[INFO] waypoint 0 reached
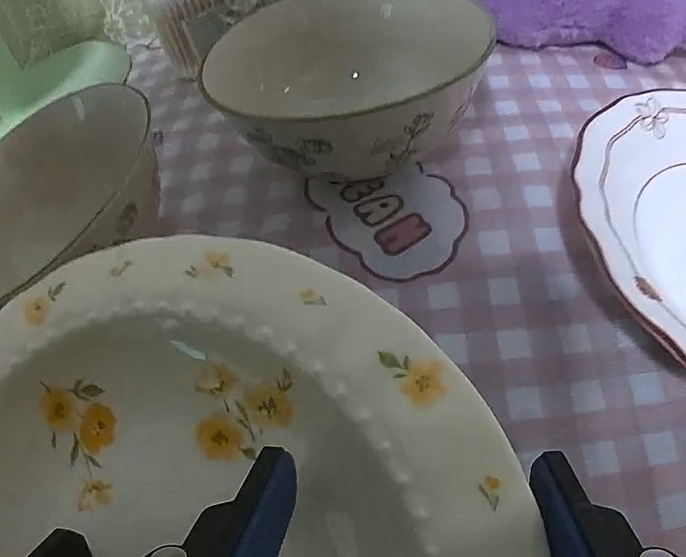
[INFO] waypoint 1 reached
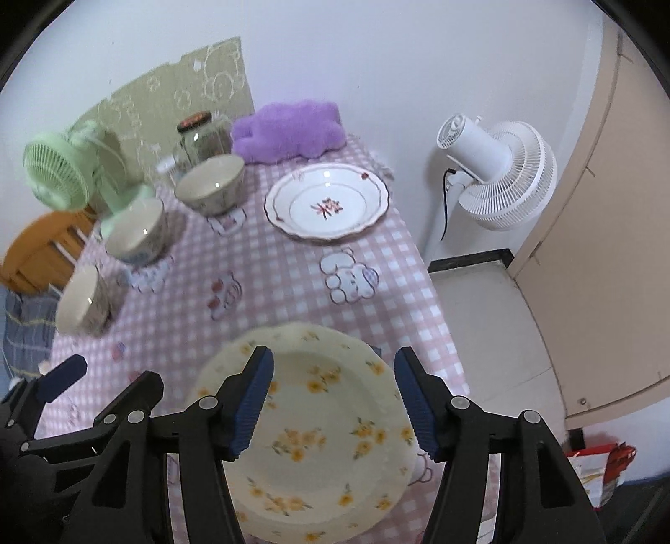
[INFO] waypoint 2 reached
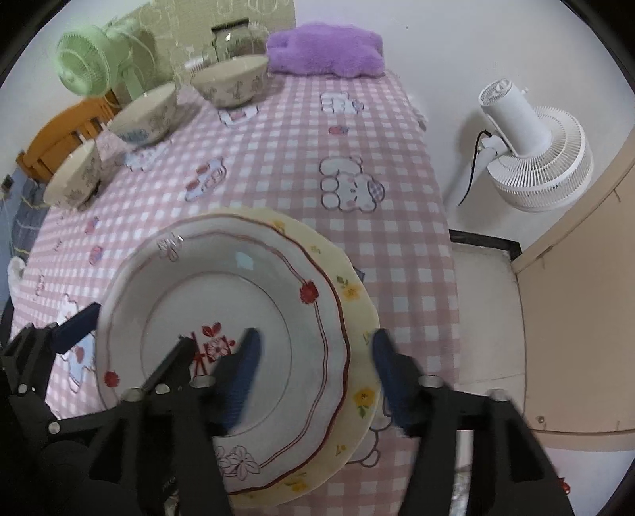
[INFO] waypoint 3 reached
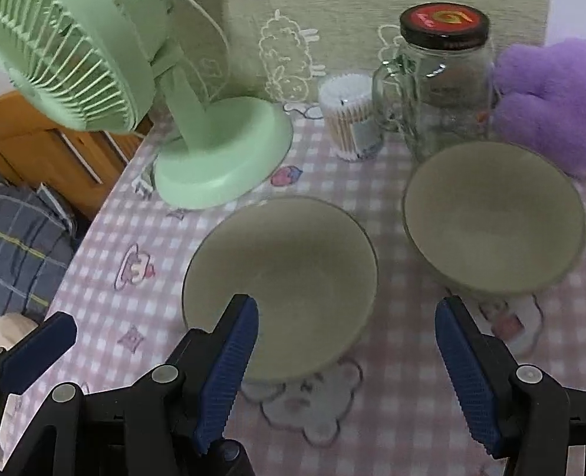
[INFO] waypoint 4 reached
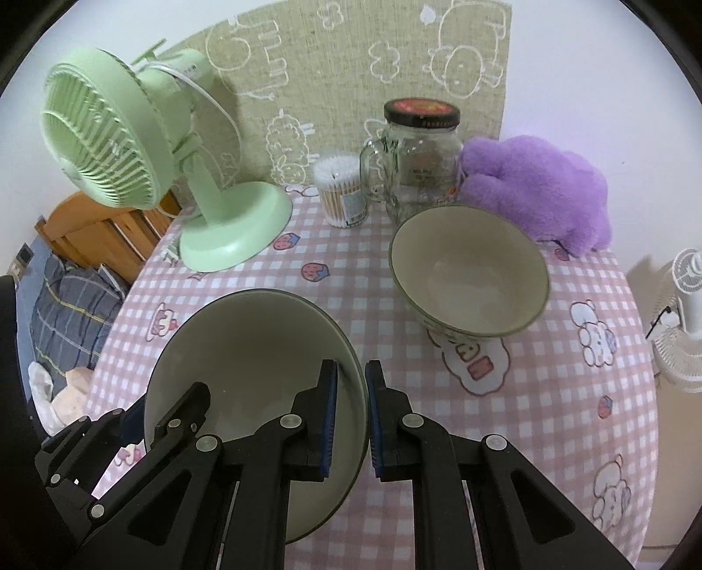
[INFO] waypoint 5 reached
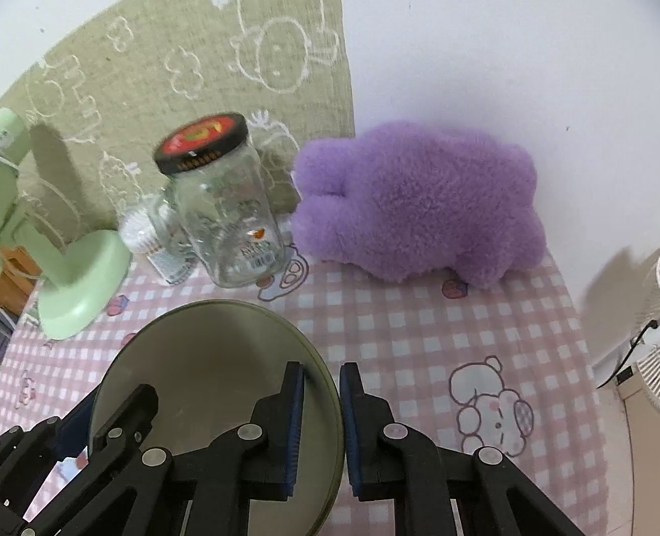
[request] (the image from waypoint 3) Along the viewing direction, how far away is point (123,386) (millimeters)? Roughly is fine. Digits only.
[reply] 281
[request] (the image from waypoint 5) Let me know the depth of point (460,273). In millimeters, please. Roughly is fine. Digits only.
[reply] 245
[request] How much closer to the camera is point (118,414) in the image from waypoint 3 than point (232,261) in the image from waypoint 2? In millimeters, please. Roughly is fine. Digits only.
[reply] 86
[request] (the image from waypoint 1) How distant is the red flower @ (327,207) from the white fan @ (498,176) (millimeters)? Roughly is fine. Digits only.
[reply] 387
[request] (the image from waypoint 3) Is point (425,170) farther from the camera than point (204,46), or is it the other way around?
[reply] point (204,46)
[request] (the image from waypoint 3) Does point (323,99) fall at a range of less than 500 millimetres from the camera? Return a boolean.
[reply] True
